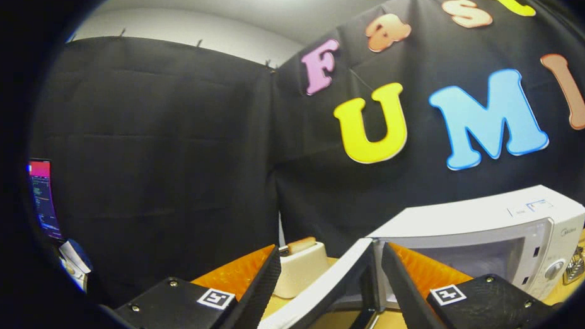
Which one's further back, the white microwave at 490,227 or point 282,300? -> Point 282,300.
between point 367,191 and the white container at 301,268 which is further from camera -> Point 367,191.
Compute the depth of point 408,103 in camera coordinates. -> 586 mm.
Is the camera more than 500 mm away from point 318,48? -> Yes.
I'd like the distance from the camera to point 244,52. -> 1634 mm.
Compute the depth of point 327,214 in camera coordinates. -> 841 mm.
Estimate the camera's range to point 275,136. -> 1103 mm.
How far would I have to move to get from the white microwave at 490,227 to the white container at 301,268 in a straight line? -> 472 mm.
